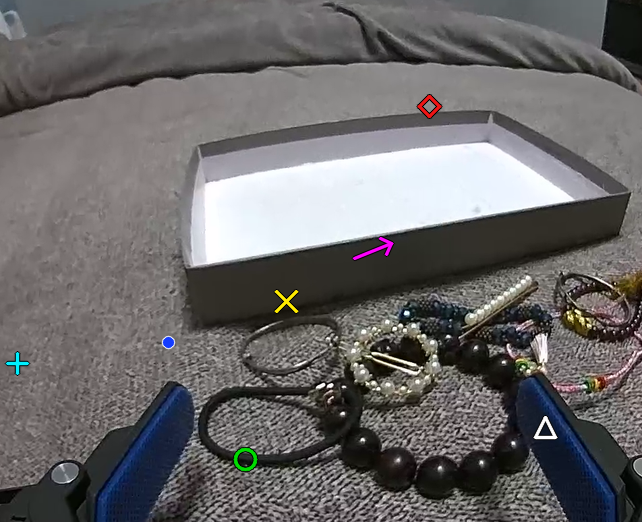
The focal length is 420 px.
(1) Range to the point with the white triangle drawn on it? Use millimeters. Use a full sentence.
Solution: Seen from the camera, the point with the white triangle drawn on it lies at a depth of 88mm.
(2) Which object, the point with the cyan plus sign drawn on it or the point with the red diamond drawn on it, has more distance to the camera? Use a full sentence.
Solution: Comparing how far the point with the cyan plus sign drawn on it and the point with the red diamond drawn on it are from the camera, the farther is the point with the red diamond drawn on it.
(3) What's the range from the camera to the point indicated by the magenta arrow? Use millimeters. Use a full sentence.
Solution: From where the picture was taken, the point indicated by the magenta arrow is about 200mm away.
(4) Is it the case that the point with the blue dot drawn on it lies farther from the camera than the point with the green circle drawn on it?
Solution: yes
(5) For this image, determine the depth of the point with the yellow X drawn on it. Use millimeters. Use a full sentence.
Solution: The point with the yellow X drawn on it has a depth from the camera of 205mm.
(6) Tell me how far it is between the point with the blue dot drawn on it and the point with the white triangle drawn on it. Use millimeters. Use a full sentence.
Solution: Straight-line distance, the point with the blue dot drawn on it to the point with the white triangle drawn on it: 167mm.
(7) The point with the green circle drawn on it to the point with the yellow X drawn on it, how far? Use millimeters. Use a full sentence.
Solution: The distance of the point with the green circle drawn on it from the point with the yellow X drawn on it is about 88mm.
